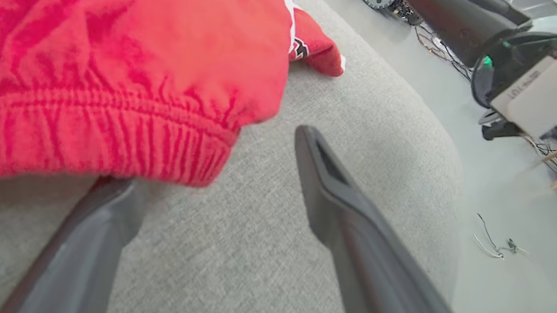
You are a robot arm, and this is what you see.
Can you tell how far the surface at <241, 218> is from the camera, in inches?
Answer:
Depth: 5.7 inches.
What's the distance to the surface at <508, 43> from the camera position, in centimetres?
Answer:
Somewhere near 16.9 centimetres.
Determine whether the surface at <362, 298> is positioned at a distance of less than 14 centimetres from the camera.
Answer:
Yes.
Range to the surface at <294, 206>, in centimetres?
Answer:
About 17.1 centimetres.
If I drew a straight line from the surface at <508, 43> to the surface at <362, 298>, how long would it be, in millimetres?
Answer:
152 millimetres
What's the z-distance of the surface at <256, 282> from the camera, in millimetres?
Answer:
I'd estimate 134 millimetres.
